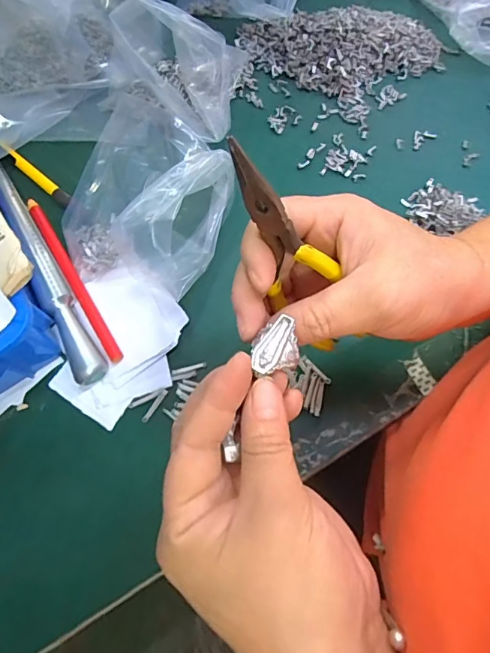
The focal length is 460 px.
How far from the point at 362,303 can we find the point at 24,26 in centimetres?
40.0

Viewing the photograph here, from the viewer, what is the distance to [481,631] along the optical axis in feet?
0.539

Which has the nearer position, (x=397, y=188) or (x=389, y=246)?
(x=389, y=246)

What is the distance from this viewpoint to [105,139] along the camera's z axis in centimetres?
38.1

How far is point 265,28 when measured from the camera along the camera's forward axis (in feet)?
1.314

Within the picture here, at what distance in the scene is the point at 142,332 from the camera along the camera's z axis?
0.334m

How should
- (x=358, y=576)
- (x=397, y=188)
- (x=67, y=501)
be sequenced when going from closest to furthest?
(x=358, y=576), (x=67, y=501), (x=397, y=188)

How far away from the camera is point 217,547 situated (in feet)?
0.612

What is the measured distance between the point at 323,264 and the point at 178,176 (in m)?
0.155

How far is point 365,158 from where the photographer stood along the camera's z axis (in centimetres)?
37.5

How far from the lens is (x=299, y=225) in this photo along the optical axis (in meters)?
0.211

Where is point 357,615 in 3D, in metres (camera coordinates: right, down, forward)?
(0.039, 0.096, 0.183)

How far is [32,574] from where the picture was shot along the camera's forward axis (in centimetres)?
30.3

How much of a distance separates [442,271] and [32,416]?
0.272 metres

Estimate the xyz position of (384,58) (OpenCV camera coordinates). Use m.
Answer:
(0.131, -0.252, 0.392)

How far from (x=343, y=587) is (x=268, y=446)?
0.168ft

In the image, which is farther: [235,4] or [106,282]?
[235,4]

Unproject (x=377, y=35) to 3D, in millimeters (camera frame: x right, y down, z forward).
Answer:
(124, -270, 384)

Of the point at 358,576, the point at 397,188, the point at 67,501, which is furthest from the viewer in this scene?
the point at 397,188

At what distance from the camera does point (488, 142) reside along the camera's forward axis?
0.378 meters

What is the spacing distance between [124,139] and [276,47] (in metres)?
0.169

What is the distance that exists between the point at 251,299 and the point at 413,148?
0.256 m

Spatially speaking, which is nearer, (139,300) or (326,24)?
(139,300)
